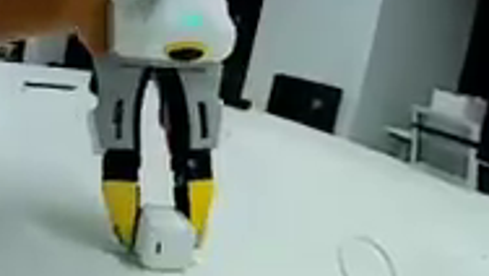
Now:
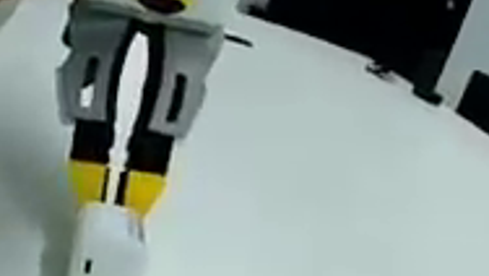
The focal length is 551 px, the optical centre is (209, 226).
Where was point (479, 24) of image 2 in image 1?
[273, 29]
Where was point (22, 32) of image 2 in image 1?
out of view
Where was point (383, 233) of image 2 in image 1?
[235, 193]
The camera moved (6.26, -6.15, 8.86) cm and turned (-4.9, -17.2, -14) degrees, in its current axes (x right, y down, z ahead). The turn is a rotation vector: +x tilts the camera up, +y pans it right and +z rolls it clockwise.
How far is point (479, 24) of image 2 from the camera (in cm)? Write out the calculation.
Same point in image 1: (273, 29)
Lens distortion: too large to triangulate
Depth by eye ≈ 269.5 cm
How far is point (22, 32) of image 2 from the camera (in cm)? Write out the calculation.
Same point in image 1: out of view, so can't triangulate
Depth by eye ≈ 68.0 cm
